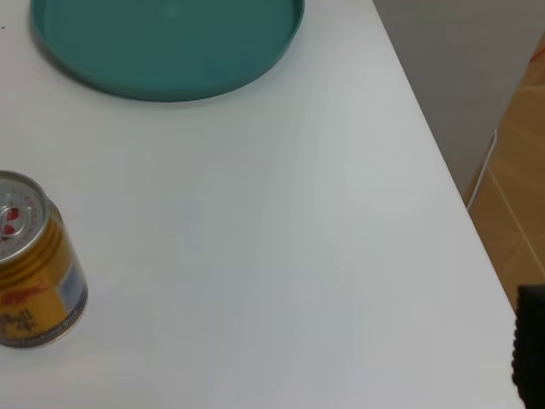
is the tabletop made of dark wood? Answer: no, the tabletop is plain white
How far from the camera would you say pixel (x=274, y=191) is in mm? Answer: Approx. 447 mm.
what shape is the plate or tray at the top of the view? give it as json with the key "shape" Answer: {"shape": "round"}
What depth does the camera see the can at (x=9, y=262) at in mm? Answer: Approx. 313 mm.
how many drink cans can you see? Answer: there's just one can.
